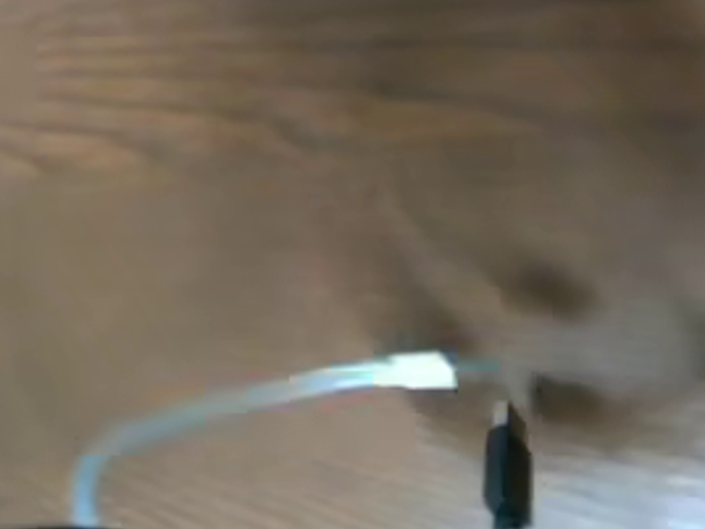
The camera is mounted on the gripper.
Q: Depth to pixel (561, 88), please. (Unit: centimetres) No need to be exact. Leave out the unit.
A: 26
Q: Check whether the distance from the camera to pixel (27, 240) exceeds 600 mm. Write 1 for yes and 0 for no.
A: 0
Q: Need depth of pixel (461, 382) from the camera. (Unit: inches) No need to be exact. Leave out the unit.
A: 11
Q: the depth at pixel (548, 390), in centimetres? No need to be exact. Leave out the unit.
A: 26
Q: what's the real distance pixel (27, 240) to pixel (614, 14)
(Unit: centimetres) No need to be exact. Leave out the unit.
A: 31
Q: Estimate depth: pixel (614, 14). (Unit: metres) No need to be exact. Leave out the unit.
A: 0.25
